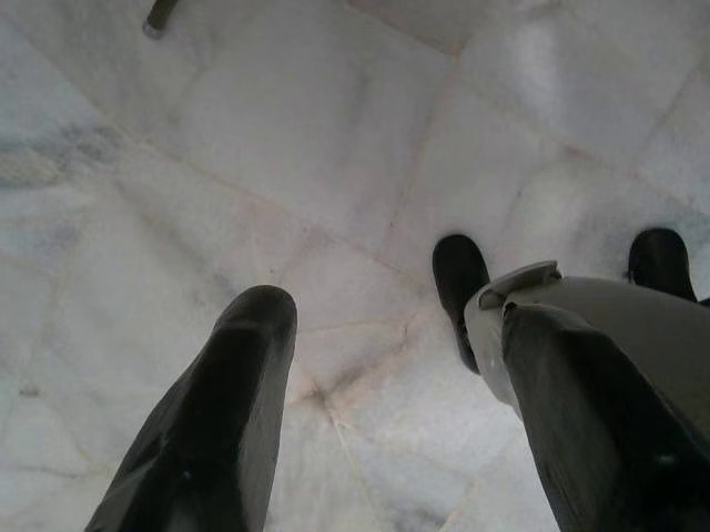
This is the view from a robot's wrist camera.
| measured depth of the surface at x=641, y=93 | 58.0 centimeters |
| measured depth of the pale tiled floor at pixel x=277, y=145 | 62.5 centimeters |
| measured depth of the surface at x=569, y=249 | 60.6 centimeters |
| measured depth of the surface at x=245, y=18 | 61.0 centimeters |
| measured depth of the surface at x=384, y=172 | 61.7 centimeters |
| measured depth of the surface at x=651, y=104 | 58.0 centimeters |
